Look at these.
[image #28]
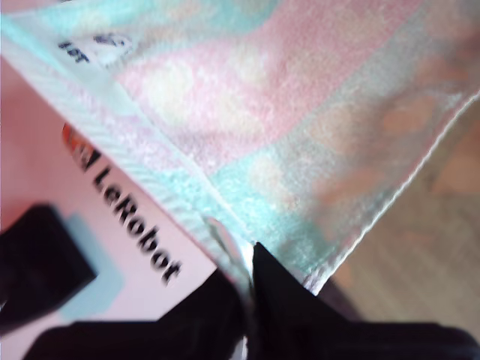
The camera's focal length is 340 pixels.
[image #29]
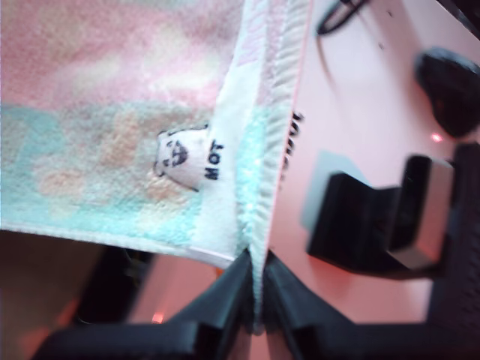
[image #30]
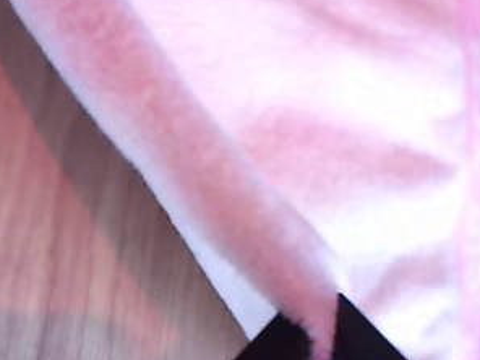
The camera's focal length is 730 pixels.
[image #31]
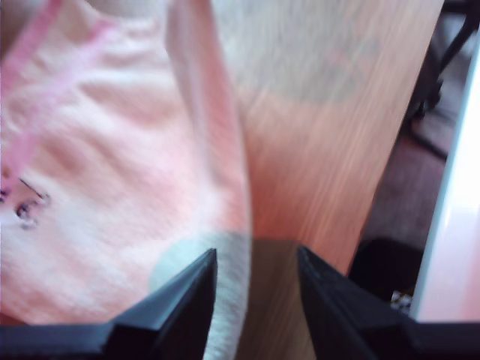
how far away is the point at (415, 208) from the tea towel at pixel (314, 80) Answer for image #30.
A straight line from the tea towel at pixel (314, 80) to the point at (415, 208) would be 5.2 centimetres long.
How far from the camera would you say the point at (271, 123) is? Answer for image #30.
The camera's distance to the point at (271, 123) comes out to 20.2 centimetres.
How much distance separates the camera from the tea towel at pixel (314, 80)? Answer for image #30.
The z-distance from the camera to the tea towel at pixel (314, 80) is 20.6 centimetres.
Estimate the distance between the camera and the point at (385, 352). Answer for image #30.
The range from the camera to the point at (385, 352) is 10.4 centimetres.
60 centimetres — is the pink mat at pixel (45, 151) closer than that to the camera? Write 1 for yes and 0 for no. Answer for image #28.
1
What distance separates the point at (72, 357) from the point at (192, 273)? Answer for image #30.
The segment joining the point at (72, 357) and the point at (192, 273) has a length of 3.7 centimetres.
